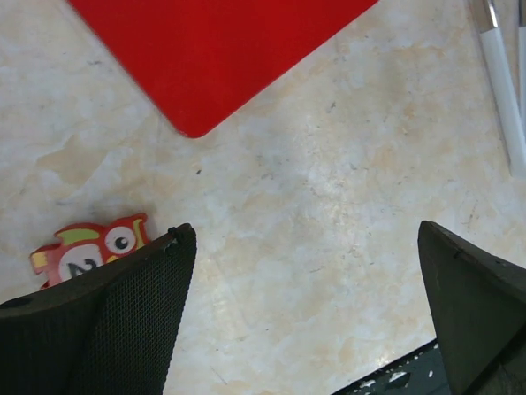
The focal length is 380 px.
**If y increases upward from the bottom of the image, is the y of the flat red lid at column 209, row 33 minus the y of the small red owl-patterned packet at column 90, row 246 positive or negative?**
positive

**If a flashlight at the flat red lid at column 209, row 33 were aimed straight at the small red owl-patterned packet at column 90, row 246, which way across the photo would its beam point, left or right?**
left

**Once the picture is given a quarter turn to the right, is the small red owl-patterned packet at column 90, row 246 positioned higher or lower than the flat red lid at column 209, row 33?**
higher

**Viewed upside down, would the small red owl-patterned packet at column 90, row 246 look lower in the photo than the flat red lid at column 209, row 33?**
no

